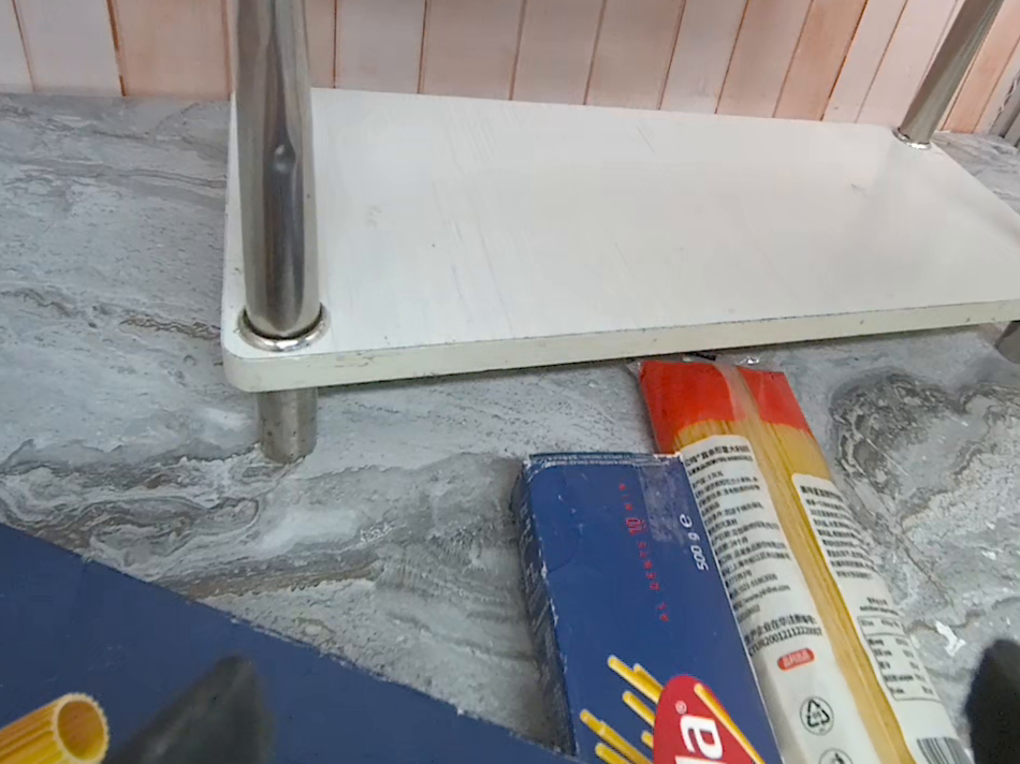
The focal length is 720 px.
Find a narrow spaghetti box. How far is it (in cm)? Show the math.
Position in the image: (654, 691)
Endpoints: (561, 716), (745, 654)
Size in the image = √((745 - 561)² + (716 - 654)²) = 194 px
Physical size ≈ 6.5 cm
Distance from the camera = focal length × physical size / size in the image = 720 × 6.5 / 194 = 24.1 cm
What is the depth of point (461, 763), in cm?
17.2
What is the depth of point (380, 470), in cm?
30.9
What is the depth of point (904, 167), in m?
0.527
